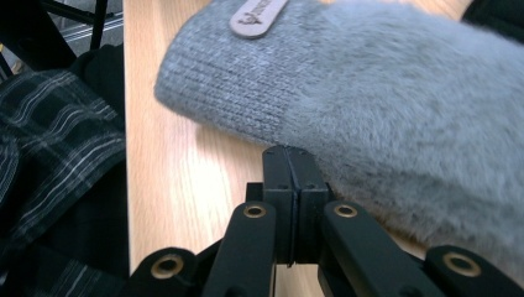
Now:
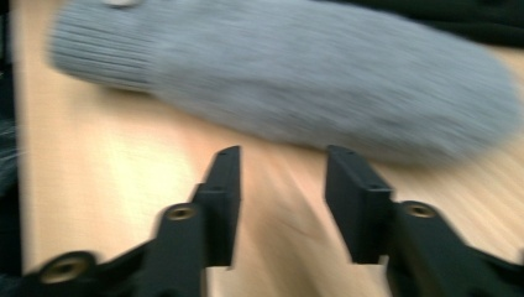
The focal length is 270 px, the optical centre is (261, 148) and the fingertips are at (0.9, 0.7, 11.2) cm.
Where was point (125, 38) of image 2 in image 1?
[254, 84]
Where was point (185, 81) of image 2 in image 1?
[331, 155]
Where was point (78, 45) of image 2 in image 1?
[195, 84]
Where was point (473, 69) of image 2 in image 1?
out of view
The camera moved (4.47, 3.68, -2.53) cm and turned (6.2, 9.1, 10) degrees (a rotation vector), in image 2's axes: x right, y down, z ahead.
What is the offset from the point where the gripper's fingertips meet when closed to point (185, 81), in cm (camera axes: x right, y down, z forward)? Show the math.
In image 1: (331, 155)
Lens distortion: small
With the camera's turn undone = (331, 155) rotated by (-6.2, -9.1, -10) degrees = (290, 175)
Shift in x = 290 - 185 = 105 px
Pixels from centre = 290 - 261 = 29 px
Depth = (focal length * move right - pixels from centre * move ahead) / shift = (270 * 4.47 - 29 * (-2.53)) / 105 = (1206.9 - (-73.37)) / 105 = 1280.27 / 105 = 12.2 cm
Right of the camera = (x - centre x) * depth / focal length = (185 - 261) * 12.2 / 270 = -3.4 cm
Down from the camera = (y - centre y) * depth / focal length = (81 - 148) * 12.2 / 270 = -3.0 cm
Offset = (right, down, depth) - fingertips = (-3.4, -3.0, 12.2) - (0.9, 0.7, 11.2) = (-4.3, -3.7, 1.0) cm
Between the fingers? no
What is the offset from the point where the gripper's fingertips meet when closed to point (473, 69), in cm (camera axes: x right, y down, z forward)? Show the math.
In image 1: out of view, so can't triangulate
Estimated depth ~ 11.1 cm
Right of the camera = (x - centre x) * depth / focal length = (473 - 261) * 11.1 / 270 = 8.7 cm
Down from the camera = (y - centre y) * depth / focal length = (69 - 148) * 11.1 / 270 = -3.2 cm
Offset = (right, down, depth) - fingertips = (8.7, -3.2, 11.1) - (0.9, 0.7, 11.2) = (7.8, -3.9, -0.1) cm
Between the fingers? no
